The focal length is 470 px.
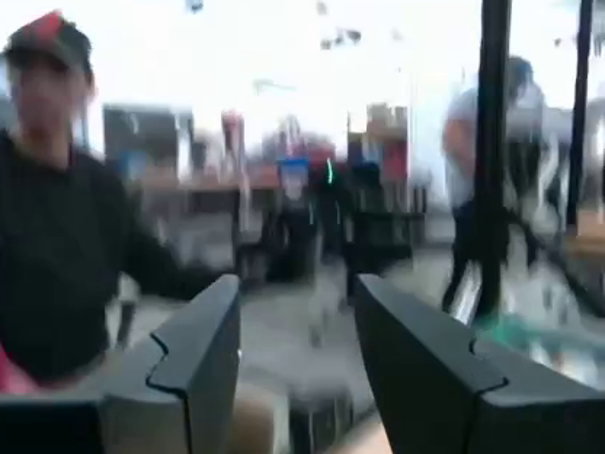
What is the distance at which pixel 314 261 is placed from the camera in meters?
3.158

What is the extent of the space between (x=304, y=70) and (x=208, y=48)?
0.798 m

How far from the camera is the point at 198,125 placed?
3784 mm

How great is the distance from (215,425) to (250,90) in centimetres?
390.0

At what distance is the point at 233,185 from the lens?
3.898 meters

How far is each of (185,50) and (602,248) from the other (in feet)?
10.332

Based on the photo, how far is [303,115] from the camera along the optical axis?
384.2cm

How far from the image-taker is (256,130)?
3.867 m

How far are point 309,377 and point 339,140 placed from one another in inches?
77.88

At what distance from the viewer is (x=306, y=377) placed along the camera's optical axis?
2.630 meters

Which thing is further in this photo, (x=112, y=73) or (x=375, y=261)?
(x=112, y=73)

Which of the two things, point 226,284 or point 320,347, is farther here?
point 320,347

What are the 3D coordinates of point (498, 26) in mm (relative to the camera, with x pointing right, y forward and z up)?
(299, 744, 308)

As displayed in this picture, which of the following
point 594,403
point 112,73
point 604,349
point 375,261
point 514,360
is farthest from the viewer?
point 112,73

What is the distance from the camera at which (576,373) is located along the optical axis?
63.0 cm

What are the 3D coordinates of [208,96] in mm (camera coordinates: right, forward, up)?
(-767, 3766, 1060)

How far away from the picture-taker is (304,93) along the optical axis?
3.831 meters

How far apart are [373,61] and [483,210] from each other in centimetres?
328.2

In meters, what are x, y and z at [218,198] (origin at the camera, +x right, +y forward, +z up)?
(-0.703, 3.893, 0.238)

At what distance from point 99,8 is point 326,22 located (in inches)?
70.49

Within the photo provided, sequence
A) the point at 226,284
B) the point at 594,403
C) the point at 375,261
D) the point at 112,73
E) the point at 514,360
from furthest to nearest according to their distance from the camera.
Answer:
the point at 112,73
the point at 375,261
the point at 226,284
the point at 514,360
the point at 594,403

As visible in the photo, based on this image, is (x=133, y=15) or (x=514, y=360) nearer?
(x=514, y=360)

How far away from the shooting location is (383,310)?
90 millimetres
